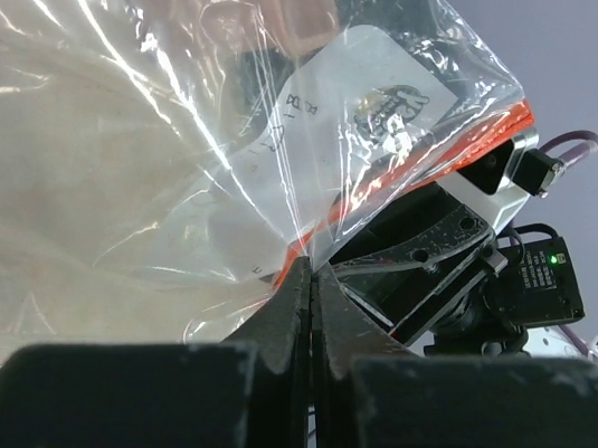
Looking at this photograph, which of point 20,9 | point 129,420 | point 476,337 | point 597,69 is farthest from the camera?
point 597,69

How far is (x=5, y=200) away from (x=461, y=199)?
0.912 feet

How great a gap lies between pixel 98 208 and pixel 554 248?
0.31 m

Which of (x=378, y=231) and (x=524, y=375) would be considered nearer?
(x=524, y=375)

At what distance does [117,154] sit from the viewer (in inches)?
11.98

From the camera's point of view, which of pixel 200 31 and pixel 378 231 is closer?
pixel 378 231

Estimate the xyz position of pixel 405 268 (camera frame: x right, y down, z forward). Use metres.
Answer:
(0.054, 0.023, 0.222)

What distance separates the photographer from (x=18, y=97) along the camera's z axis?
0.913 ft

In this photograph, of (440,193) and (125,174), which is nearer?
(440,193)

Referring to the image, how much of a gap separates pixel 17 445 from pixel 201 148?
28.9 centimetres

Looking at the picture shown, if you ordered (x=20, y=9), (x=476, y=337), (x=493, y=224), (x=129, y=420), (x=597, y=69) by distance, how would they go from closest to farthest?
(x=129, y=420) → (x=493, y=224) → (x=20, y=9) → (x=476, y=337) → (x=597, y=69)

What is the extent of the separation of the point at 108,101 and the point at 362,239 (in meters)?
0.20

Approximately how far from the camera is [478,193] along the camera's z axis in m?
0.26

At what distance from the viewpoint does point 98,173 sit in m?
0.30

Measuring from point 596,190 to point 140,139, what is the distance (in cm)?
74.2

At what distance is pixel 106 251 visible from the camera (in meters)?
0.30

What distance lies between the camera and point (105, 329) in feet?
0.96

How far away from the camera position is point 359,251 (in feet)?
0.81

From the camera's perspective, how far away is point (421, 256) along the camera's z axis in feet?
0.74

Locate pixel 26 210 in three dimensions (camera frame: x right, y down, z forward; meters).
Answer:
(-0.172, -0.009, 0.277)

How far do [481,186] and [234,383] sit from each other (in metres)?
0.26

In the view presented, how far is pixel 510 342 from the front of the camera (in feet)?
1.06

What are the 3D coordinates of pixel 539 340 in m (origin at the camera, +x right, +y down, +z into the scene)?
(0.230, 0.111, 0.412)
